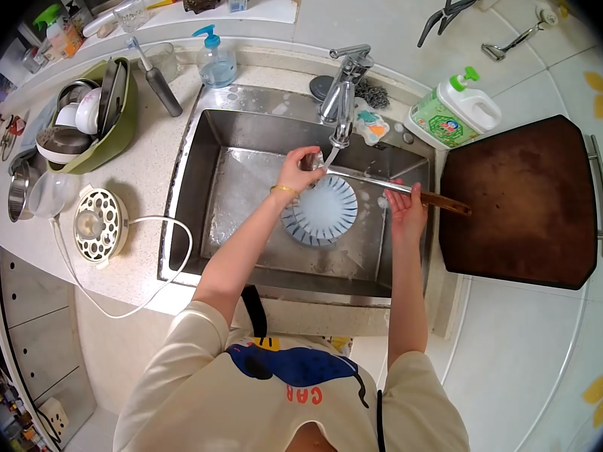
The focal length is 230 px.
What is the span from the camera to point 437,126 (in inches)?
17.35

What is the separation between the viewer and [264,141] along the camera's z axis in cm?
61.1

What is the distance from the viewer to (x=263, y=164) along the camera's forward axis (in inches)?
26.03

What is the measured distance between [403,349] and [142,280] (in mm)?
525

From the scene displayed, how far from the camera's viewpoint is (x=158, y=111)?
426mm

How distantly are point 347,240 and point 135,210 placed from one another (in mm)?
575

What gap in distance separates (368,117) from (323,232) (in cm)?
31.5

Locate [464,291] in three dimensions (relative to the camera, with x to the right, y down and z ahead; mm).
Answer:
(399, 153, 450)

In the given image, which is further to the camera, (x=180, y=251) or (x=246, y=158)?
(x=246, y=158)

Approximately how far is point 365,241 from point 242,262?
0.473 meters

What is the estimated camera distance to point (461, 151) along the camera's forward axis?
454 mm

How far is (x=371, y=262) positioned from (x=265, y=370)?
20.86 inches

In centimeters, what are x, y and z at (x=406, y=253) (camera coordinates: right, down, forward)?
(18.0, 4.6, 36.9)

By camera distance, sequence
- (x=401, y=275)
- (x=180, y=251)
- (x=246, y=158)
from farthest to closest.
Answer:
(x=246, y=158)
(x=180, y=251)
(x=401, y=275)

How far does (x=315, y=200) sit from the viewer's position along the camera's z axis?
0.614 m

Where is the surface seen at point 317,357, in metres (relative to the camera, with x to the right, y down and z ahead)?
(0.022, 0.177, 0.278)

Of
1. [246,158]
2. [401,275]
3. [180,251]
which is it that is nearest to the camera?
[401,275]

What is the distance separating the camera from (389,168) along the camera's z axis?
75.8cm

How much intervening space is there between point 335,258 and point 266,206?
36.8 cm

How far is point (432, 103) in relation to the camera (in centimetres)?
38.7

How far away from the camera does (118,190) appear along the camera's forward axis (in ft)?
1.323
